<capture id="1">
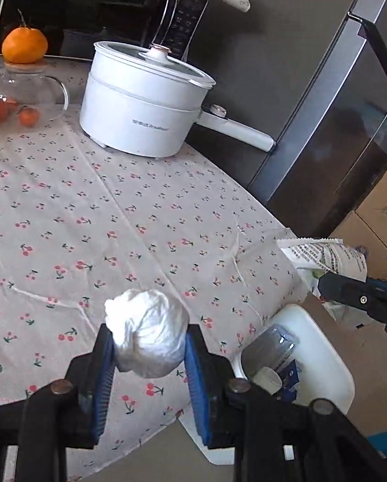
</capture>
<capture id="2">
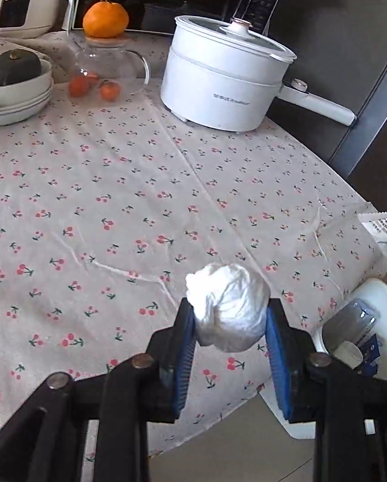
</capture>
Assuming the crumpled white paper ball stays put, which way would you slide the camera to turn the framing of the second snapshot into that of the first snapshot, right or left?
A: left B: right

B

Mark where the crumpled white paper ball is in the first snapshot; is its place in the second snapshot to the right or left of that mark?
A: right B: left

A

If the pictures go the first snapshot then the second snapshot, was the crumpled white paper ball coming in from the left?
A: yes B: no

A

